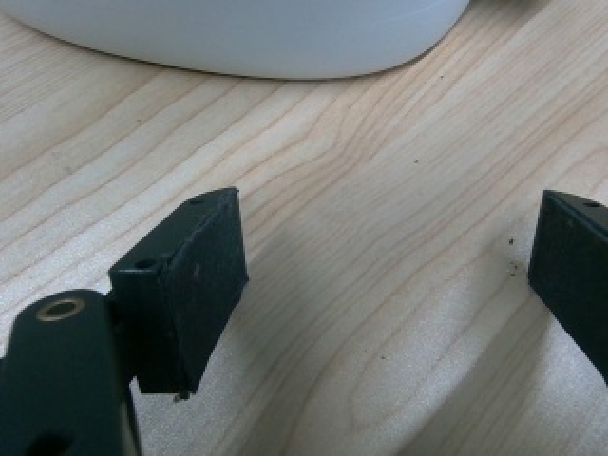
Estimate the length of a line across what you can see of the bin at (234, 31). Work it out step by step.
True size ≈ 12.4 cm
Opposite edges: (59, 39), (441, 39)
Size in the image = 441 − 59 = 382 px
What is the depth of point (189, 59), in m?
0.126
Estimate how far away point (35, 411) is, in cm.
4.7
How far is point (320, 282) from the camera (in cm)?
10.3
